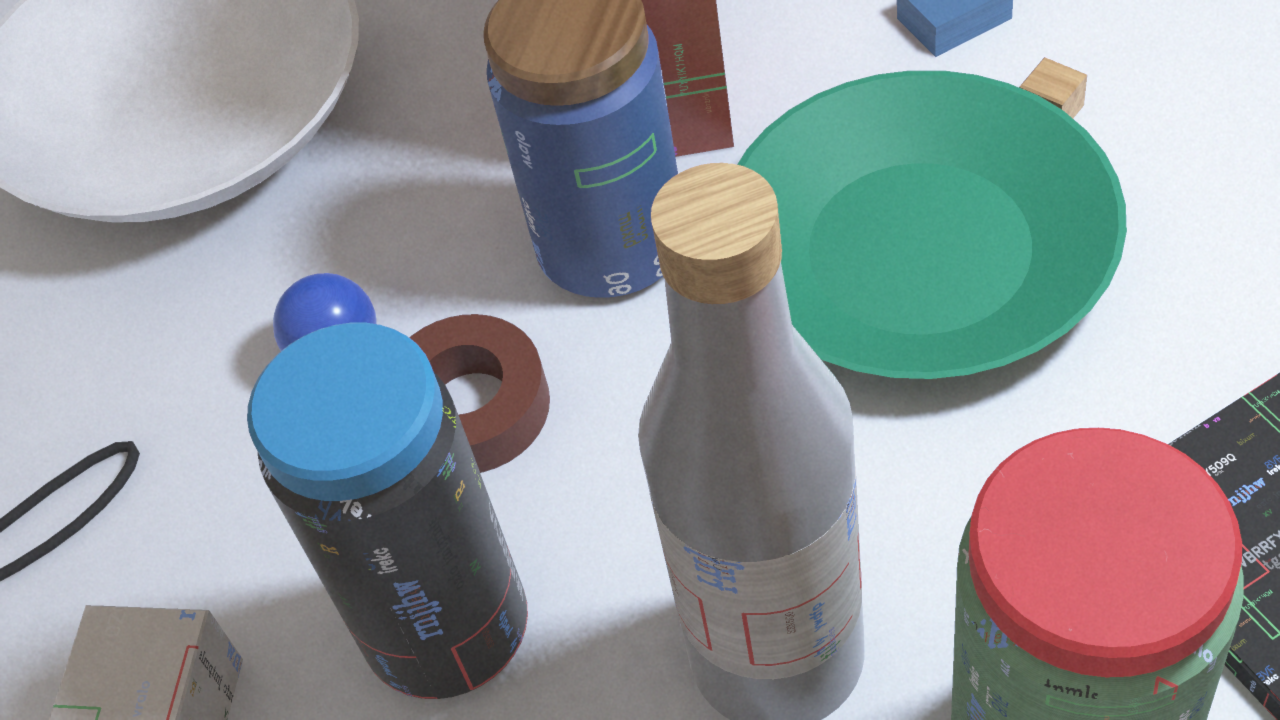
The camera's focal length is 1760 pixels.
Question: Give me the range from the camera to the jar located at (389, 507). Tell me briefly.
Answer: Around 505 mm.

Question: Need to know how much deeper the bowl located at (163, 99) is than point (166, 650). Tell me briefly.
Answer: About 208 mm further away.

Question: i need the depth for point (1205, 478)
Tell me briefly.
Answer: It's roughly 460 mm from the lens.

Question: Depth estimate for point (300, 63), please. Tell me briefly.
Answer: It's about 789 mm away.

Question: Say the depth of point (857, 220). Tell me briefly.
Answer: Looks like 702 mm.

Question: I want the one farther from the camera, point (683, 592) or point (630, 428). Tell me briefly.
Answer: I think point (630, 428).

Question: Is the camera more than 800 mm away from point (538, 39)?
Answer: no

